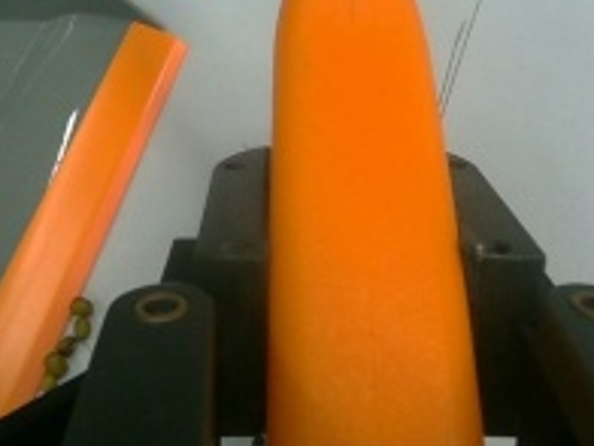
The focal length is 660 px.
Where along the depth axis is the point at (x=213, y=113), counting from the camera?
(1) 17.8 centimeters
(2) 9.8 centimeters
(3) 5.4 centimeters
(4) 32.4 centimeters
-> 1
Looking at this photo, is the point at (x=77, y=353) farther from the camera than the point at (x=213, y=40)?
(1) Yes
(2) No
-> 2
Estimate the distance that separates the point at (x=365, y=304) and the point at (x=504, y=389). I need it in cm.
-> 2.1 centimeters
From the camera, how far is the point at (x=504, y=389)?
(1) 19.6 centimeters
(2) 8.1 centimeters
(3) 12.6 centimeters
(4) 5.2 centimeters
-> 2
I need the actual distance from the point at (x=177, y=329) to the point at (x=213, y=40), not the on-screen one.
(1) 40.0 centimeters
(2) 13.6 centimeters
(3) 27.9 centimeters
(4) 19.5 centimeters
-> 2
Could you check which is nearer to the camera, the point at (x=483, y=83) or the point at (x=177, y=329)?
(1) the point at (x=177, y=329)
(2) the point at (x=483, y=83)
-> 1
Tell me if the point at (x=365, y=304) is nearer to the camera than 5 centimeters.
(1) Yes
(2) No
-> 2
